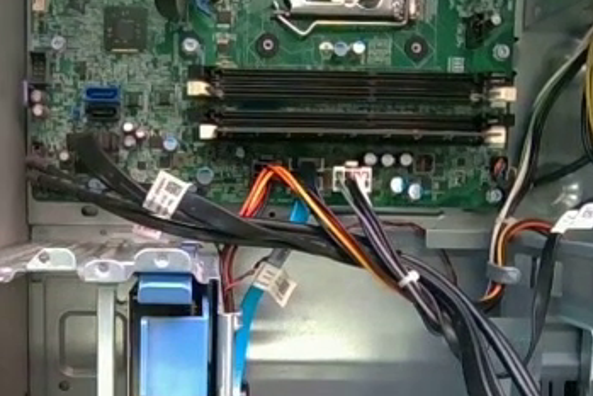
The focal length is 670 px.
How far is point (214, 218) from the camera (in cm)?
27.9
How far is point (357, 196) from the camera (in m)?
0.309
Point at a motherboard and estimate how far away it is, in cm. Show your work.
Location: (252, 2)
Opposite edges: (31, 14), (514, 25)
Apparent span = √((514 − 31)² + (25 − 14)²) = 483 px
Physical span ≈ 24.5 cm
Depth = focal length × physical span / apparent span = 670 × 24.5 / 483 = 34.0 cm
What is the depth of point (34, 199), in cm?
34.1
